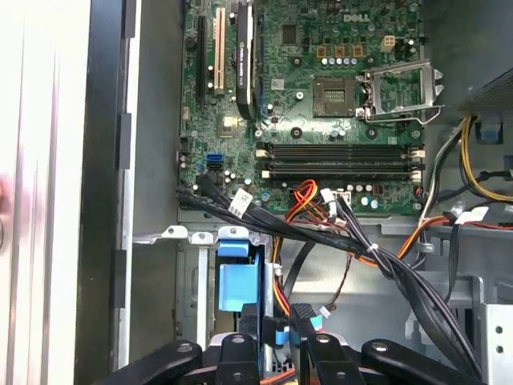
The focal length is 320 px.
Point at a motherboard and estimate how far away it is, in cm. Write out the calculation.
Location: (278, 71)
Edge pixels: (181, 102), (415, 108)
Size in the image = √((415 - 181)² + (108 - 102)²) = 234 px
True size ≈ 23.0 cm
Depth = focal length × true size / size in the image = 320 × 23.0 / 234 = 31.5 cm
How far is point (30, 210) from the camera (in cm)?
35.8
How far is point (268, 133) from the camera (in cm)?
32.5
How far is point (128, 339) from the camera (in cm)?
17.2
